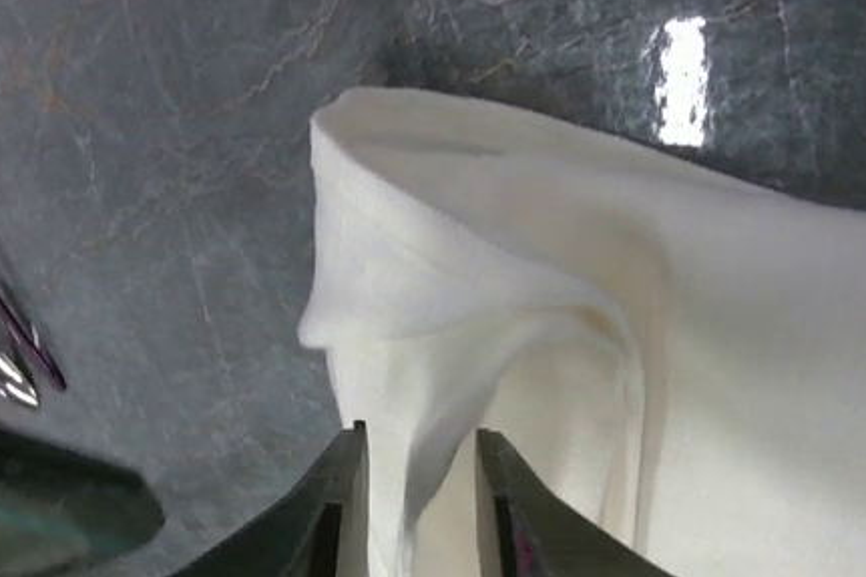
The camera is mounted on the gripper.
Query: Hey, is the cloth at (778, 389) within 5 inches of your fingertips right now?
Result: yes
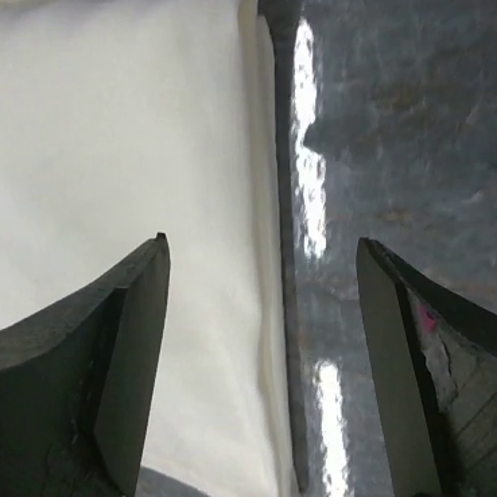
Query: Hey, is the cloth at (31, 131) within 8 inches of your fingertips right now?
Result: yes
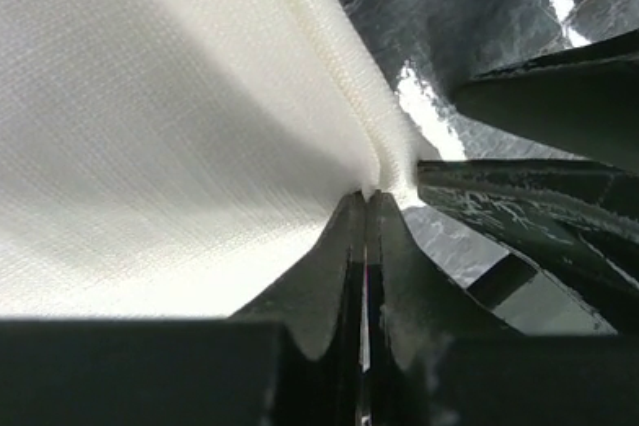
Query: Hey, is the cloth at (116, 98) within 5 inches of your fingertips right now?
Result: yes
